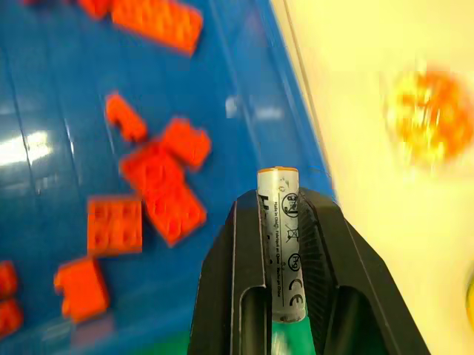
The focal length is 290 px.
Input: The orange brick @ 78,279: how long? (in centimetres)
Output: Approx. 3.2 centimetres
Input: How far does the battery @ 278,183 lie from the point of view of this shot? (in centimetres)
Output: Approx. 9.1 centimetres
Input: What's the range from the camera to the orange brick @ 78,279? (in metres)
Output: Approx. 0.161 metres
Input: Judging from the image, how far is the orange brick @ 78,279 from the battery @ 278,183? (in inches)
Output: Approx. 5.3 inches
